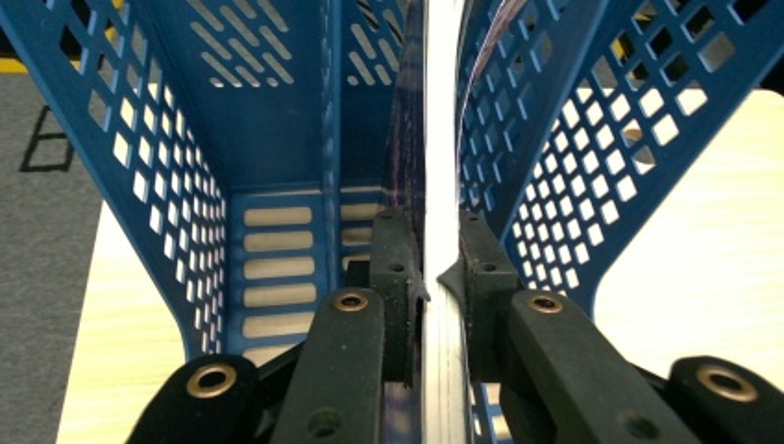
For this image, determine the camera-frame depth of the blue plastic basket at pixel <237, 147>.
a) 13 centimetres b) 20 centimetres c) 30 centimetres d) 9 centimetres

c

